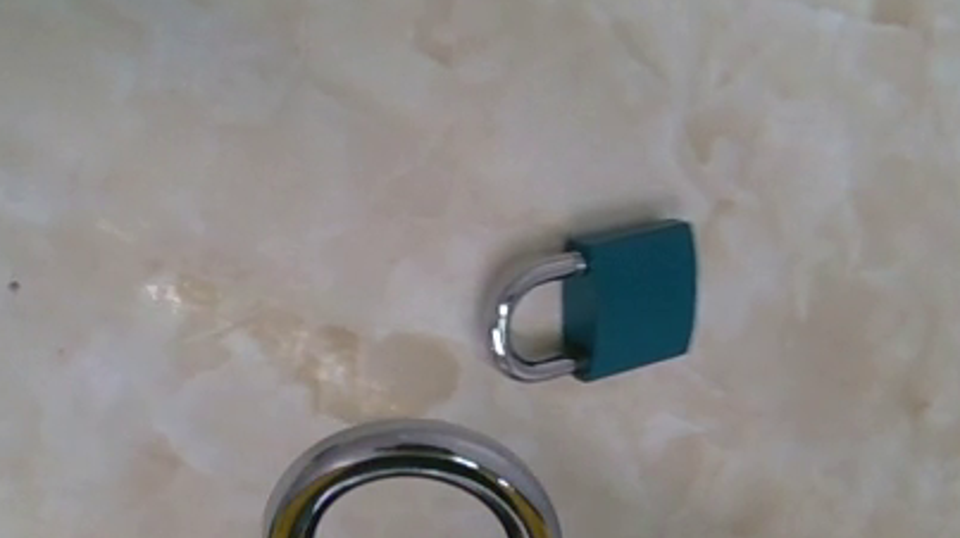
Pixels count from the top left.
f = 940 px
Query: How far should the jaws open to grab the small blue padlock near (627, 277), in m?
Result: 0.036 m or so.
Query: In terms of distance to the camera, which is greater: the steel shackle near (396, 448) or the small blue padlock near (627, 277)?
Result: The small blue padlock, it's more distant.
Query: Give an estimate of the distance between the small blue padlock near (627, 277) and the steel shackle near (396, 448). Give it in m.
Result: It comes to 0.165 m.
